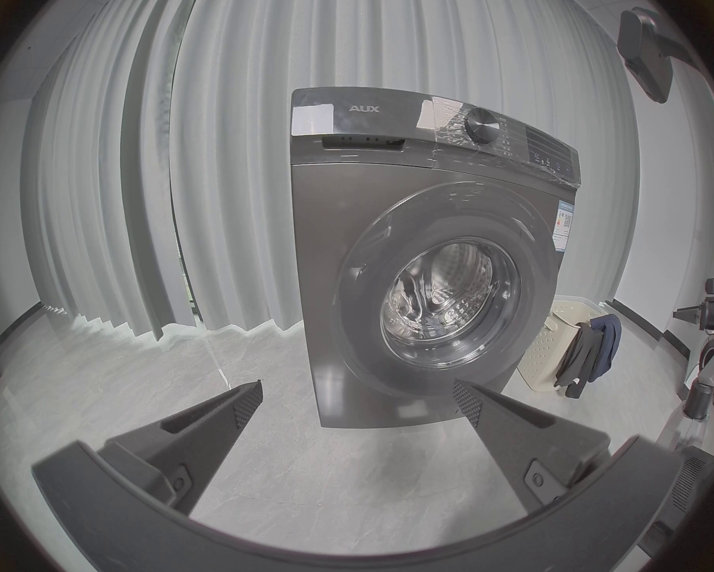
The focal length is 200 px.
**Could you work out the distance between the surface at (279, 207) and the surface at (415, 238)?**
66.5 centimetres.

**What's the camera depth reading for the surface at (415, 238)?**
29.7 centimetres.

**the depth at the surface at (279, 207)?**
76.4 centimetres.

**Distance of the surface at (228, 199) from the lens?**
72.0 centimetres.

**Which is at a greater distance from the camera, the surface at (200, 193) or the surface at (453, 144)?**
The surface at (200, 193).

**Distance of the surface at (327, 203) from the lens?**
29.3 centimetres.

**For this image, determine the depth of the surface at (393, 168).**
27.0 centimetres.

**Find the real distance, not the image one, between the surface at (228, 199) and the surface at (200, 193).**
15.5 centimetres.

